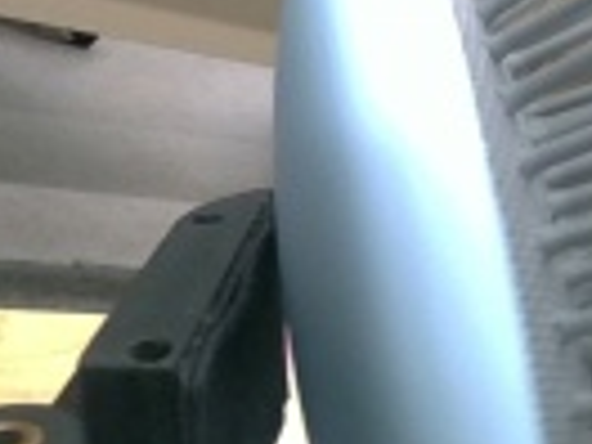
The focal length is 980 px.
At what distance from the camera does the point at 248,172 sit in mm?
1821

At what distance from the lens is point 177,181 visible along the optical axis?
171.0cm

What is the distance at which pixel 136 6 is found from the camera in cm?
133.6

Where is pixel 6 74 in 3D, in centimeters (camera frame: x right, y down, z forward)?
(-51.6, -27.0, 184.7)

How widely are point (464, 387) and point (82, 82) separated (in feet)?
6.257

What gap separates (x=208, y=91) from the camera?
2.048 metres

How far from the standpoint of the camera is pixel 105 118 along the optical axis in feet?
5.947

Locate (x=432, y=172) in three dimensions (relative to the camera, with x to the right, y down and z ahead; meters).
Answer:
(0.010, -0.003, 0.066)

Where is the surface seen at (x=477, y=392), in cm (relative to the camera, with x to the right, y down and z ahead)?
(1.2, 1.1, 6.3)

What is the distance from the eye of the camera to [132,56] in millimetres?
2082

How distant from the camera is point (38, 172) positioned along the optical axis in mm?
1603

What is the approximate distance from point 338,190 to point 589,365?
0.073ft

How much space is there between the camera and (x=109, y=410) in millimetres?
75

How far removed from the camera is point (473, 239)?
65mm
